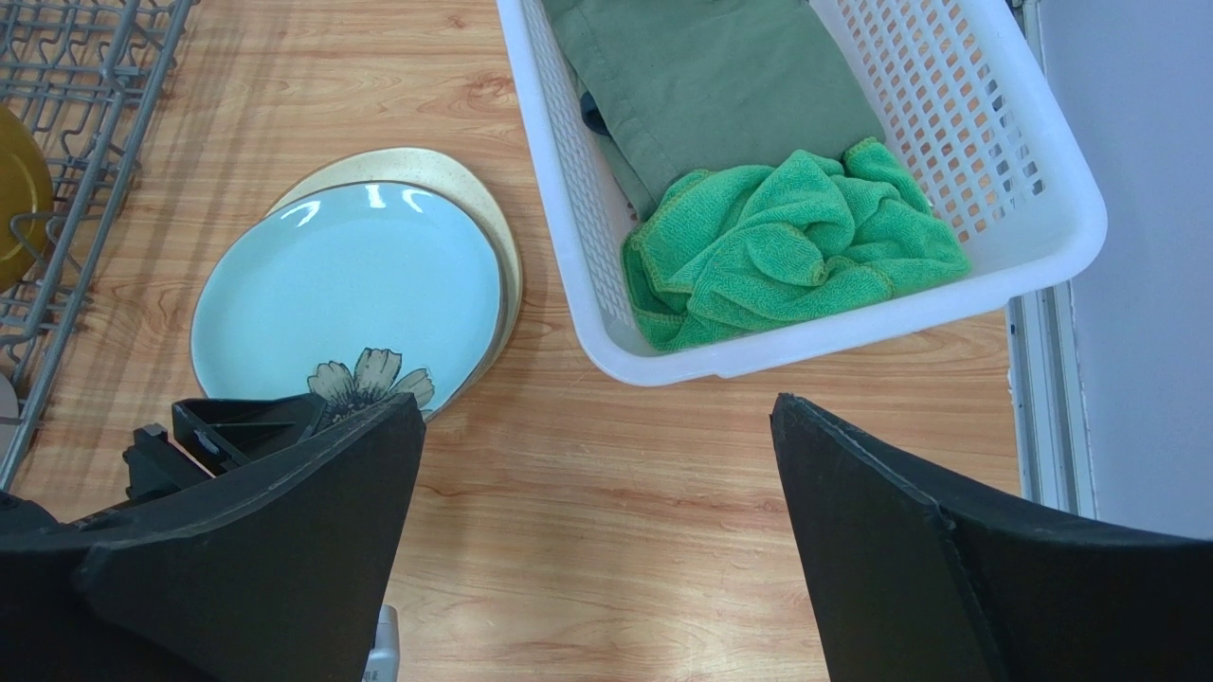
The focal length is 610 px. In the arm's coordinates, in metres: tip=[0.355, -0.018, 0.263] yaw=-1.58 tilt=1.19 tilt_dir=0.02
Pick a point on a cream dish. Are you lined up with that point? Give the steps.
Cream dish: at (435, 174)
Where the gripper would land if lowered straight down: (631, 485)
Error right in the image ~ -0.133 m
Error up in the image ~ 0.214 m
Image right, in the arm's axes = (cos(yaw), sin(yaw)) = (cos(-1.58), sin(-1.58)) = (-0.009, -1.000)
Image up, in the arm's axes = (-sin(yaw), cos(yaw)) = (1.000, -0.009)
Move = error right * image right + error up * image up = -0.133 * (-0.009, -1.000) + 0.214 * (1.000, -0.009) = (0.215, 0.131) m
New position = tip + move = (0.355, -0.018) + (0.215, 0.131) = (0.570, 0.113) m
Length of the move = sqrt(0.215**2 + 0.131**2) = 0.252 m
Lined up (within 0.02 m)? 0.252 >= 0.02, so no
